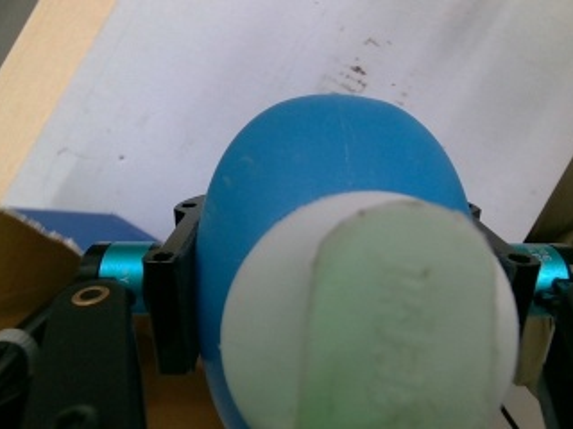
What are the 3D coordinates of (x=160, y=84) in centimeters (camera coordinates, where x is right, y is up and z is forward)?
(-13.4, 13.8, 41.2)

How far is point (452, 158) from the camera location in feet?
1.320

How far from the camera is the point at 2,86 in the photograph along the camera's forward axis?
438 mm

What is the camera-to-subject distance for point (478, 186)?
15.80 inches

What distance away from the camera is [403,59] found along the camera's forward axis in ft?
1.327

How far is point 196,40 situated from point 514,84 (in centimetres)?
33.8

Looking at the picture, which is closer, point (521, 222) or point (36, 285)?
point (36, 285)

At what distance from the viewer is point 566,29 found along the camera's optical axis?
1.310 feet

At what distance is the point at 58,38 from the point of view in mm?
438

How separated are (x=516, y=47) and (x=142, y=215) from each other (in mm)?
430

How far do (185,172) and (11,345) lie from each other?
353mm

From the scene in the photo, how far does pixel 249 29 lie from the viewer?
16.14 inches

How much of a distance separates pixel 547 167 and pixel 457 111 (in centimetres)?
10.9

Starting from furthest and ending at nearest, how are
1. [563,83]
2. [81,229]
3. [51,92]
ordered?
[51,92], [563,83], [81,229]

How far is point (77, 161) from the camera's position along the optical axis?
41.4 cm

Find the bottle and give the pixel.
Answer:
(339, 269)

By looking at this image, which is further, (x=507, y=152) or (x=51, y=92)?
(x=51, y=92)

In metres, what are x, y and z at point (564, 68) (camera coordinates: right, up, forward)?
(0.290, 0.152, 0.399)
